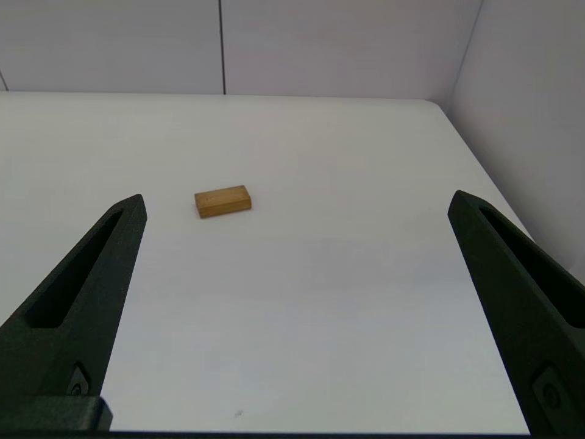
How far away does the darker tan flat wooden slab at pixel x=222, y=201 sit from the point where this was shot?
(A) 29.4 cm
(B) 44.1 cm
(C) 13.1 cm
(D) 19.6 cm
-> (B)
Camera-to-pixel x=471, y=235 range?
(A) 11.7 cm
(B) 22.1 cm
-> (A)
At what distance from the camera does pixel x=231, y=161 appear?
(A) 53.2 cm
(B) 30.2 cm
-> (A)
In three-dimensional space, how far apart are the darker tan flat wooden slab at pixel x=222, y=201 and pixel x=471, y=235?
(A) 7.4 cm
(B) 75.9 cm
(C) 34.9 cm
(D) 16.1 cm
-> (C)
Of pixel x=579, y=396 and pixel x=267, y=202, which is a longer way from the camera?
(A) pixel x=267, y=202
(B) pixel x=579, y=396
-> (A)
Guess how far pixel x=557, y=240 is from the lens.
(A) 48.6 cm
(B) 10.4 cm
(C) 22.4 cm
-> (A)
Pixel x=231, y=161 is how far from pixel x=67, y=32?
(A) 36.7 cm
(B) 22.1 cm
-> (A)
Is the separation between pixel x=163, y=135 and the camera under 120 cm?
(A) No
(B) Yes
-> (B)
